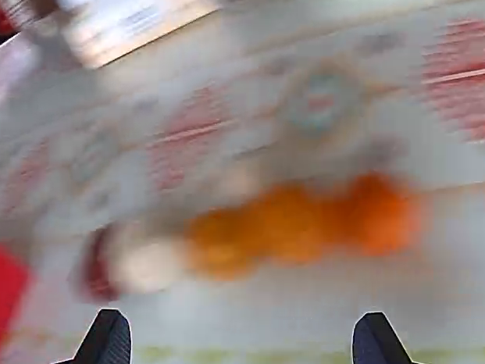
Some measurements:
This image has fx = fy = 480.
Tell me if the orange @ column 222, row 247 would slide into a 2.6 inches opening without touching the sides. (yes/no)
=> yes
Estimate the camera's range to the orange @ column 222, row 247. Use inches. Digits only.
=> 7.8
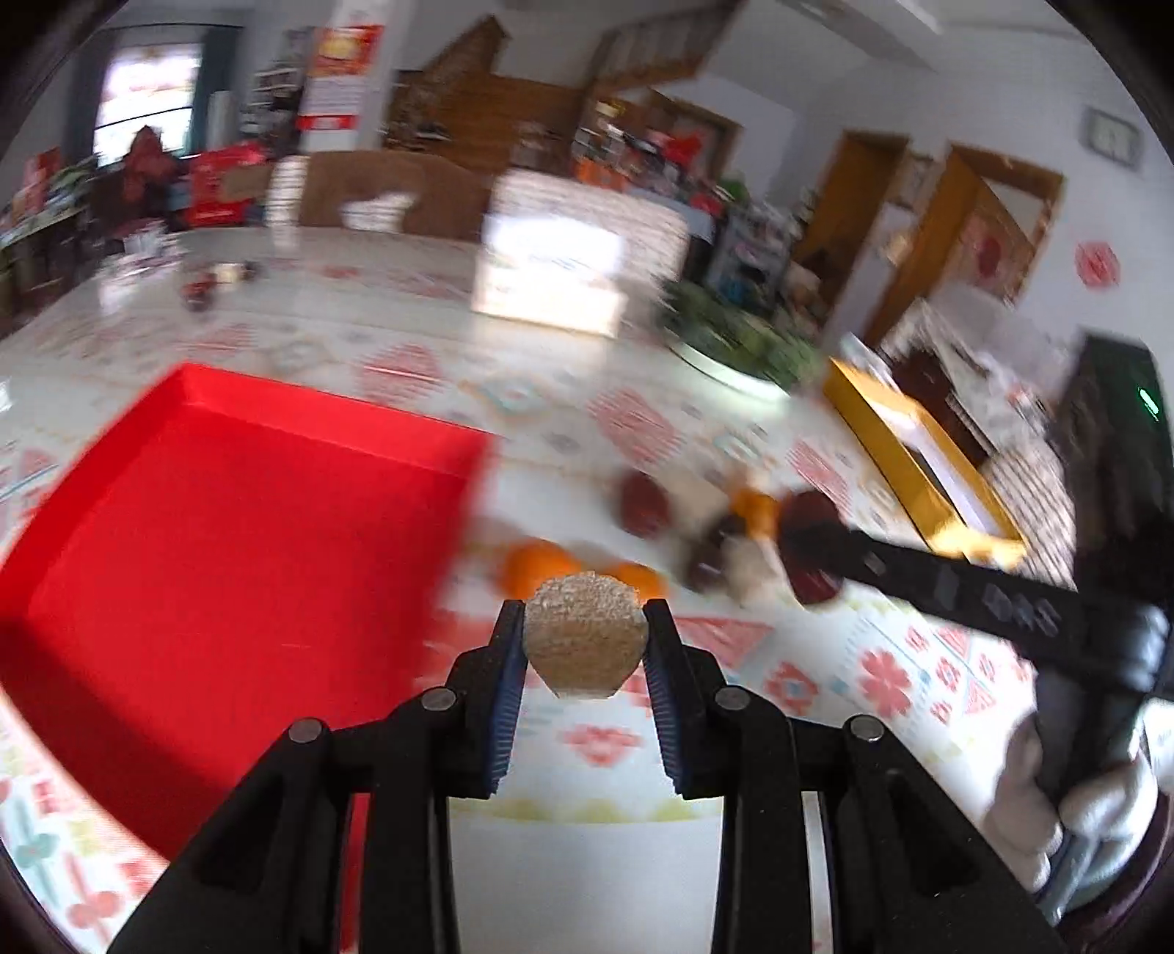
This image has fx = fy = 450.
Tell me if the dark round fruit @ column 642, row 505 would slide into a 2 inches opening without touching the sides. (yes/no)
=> yes
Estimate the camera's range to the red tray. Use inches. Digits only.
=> 6.5
